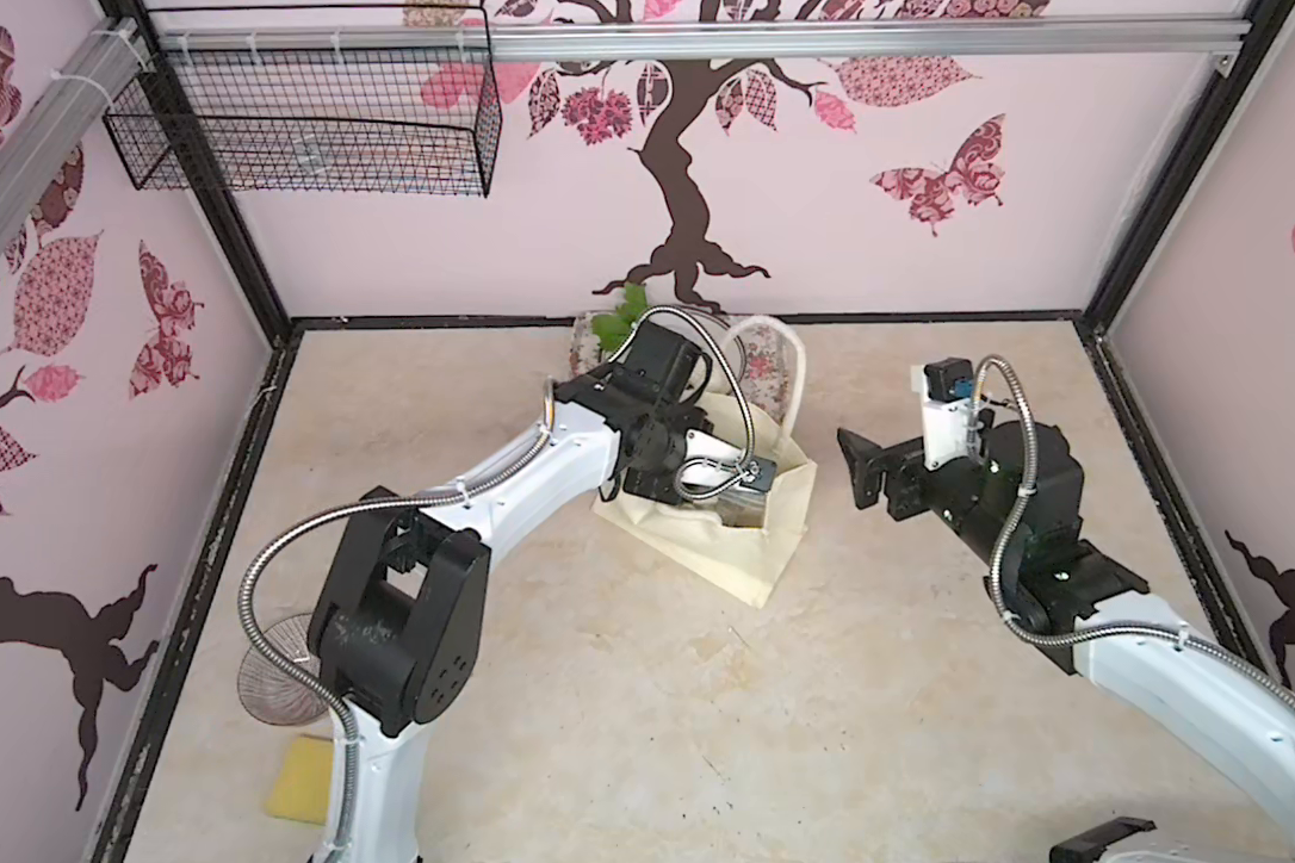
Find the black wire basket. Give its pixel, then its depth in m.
(220, 112), 0.977 m
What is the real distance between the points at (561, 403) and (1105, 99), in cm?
80.8
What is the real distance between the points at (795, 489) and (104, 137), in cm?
76.8
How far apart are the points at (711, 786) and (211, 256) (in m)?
0.885
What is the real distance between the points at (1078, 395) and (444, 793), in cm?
91.7
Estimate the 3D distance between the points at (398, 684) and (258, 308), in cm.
83.5
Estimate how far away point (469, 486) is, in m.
0.559
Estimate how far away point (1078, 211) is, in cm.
117.4
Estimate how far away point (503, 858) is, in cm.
79.9
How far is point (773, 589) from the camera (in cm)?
95.5
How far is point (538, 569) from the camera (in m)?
0.989
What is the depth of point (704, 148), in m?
1.082
